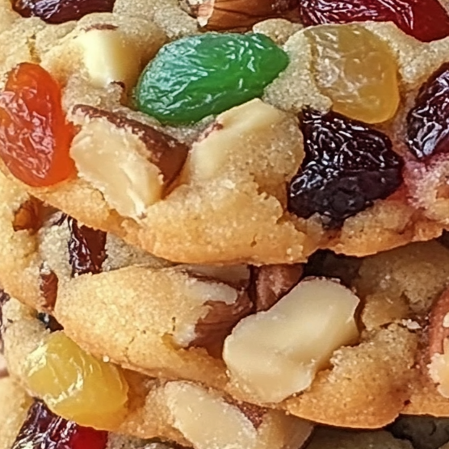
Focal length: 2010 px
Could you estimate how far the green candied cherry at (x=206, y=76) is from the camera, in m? 0.21 meters
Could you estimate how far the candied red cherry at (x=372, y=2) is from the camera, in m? 0.21 meters
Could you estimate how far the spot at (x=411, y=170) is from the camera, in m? 0.20 meters
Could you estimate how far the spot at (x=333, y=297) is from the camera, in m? 0.21 meters
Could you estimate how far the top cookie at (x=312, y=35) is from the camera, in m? 0.21 meters
